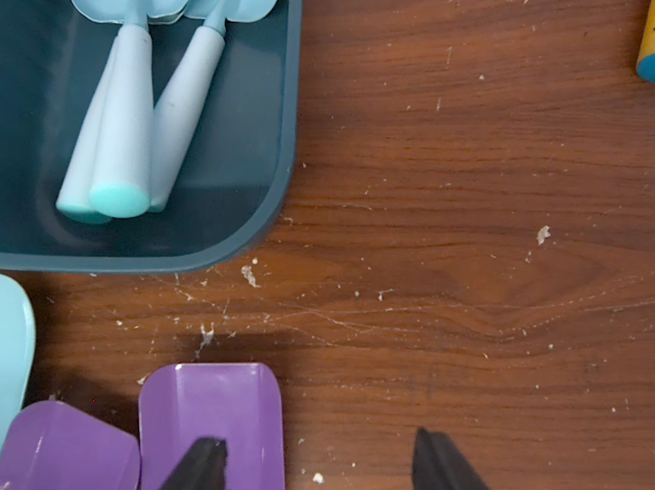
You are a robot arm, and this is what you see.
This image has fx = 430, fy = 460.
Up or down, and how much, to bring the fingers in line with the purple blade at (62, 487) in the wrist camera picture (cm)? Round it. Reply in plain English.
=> Jog 11 centimeters down.
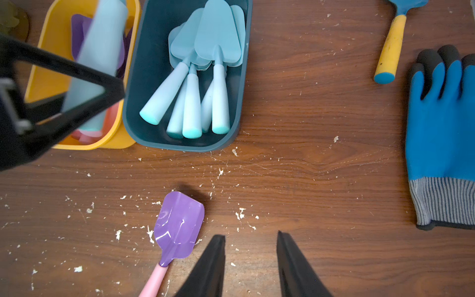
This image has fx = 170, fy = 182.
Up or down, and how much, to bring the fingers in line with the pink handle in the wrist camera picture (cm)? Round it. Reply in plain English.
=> Jog 17 centimeters down.
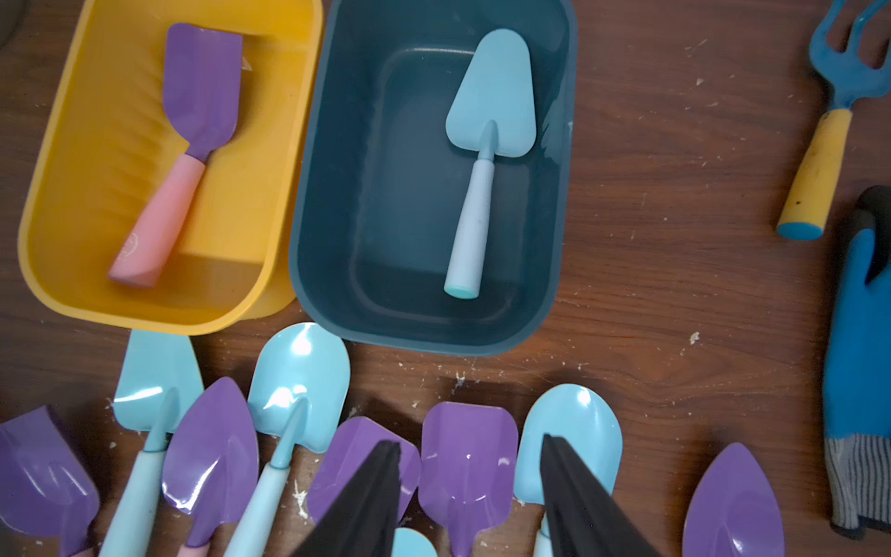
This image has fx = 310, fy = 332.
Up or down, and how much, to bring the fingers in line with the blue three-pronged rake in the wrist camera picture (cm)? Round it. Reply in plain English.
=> Jog 6 centimeters up.
